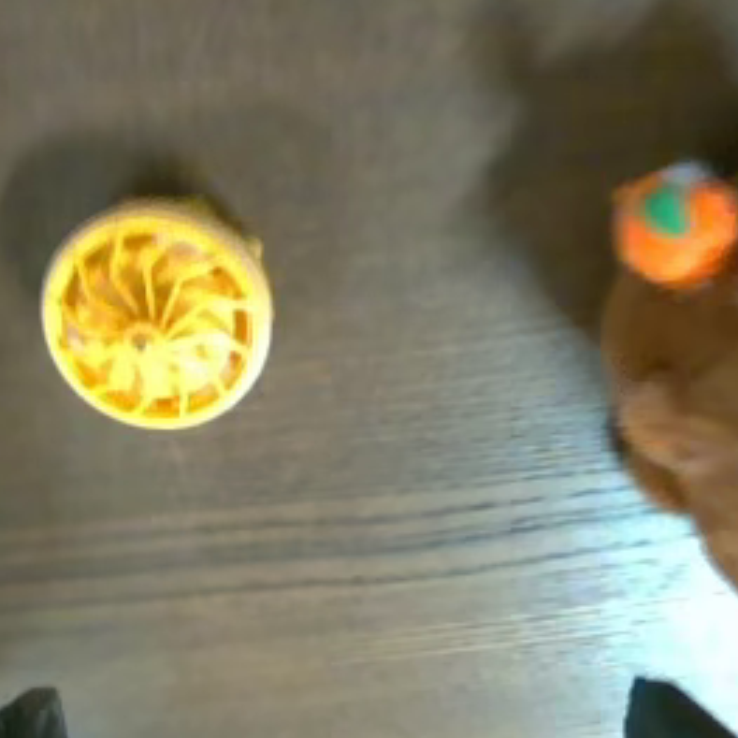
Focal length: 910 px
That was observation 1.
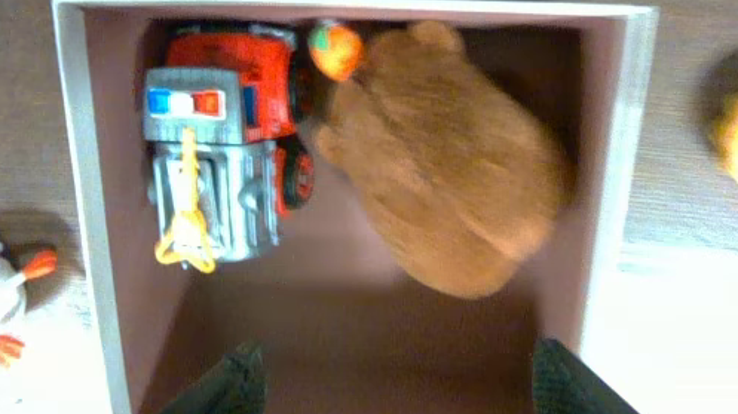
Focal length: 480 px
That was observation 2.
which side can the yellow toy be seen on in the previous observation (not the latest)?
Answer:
Left.
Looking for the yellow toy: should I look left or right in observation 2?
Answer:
Left.
